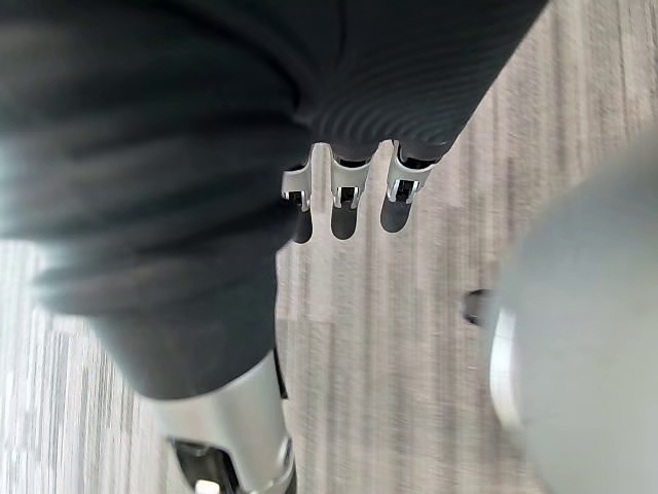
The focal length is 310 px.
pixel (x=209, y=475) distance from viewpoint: 6.3 centimetres
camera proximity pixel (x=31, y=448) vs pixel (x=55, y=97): pixel (x=55, y=97)
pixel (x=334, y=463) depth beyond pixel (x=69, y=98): 58.6 centimetres
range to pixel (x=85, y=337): 94.9 centimetres
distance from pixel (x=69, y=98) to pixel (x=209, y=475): 7.0 centimetres
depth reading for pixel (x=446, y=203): 58.3 centimetres
